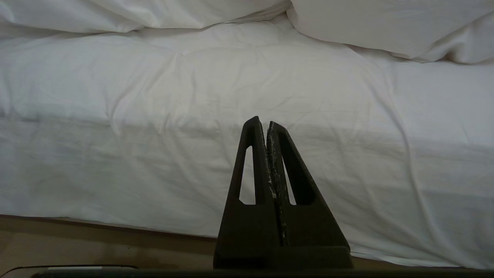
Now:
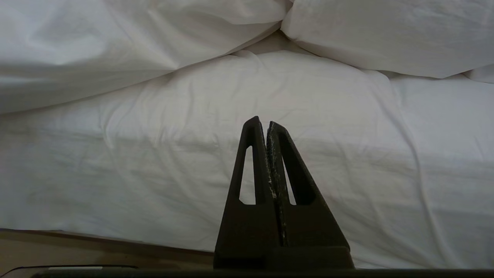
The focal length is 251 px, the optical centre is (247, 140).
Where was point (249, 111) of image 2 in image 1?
[250, 98]
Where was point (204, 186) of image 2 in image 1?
[206, 170]
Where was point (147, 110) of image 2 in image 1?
[152, 98]
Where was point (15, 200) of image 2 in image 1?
[24, 187]
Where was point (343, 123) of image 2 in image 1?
[337, 109]
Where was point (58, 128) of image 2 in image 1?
[67, 115]
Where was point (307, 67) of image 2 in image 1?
[304, 58]
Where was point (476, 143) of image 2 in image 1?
[462, 128]
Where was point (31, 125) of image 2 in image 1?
[41, 113]
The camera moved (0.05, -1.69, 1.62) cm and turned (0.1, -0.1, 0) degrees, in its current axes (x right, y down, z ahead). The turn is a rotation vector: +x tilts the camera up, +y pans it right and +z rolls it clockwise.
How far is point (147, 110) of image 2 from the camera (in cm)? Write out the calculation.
In image 1: (152, 98)
Lens distortion: small
Without the rotation = (152, 98) rotated by (-0.1, 0.1, 0) degrees = (153, 98)
Disparity in y = 98 - 110 = -12 px
Pixels from centre = 98 - 140 = -42 px
Depth = (focal length · move down - pixels from centre · move ahead) / disparity = (251 · (-1.69) - (-42) · 1.62) / (-12) = (-424.19 - (-68.04)) / (-12) = -356.15 / (-12) = 29.7 cm
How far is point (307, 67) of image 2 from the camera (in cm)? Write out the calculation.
In image 1: (304, 58)
Lens distortion: small
Without the rotation = (304, 58) rotated by (-0.1, 0.1, 0) degrees = (304, 58)
Disparity in y = 58 - 67 = -9 px, too small to triangulate
Estimated depth ≈ 32.6 cm
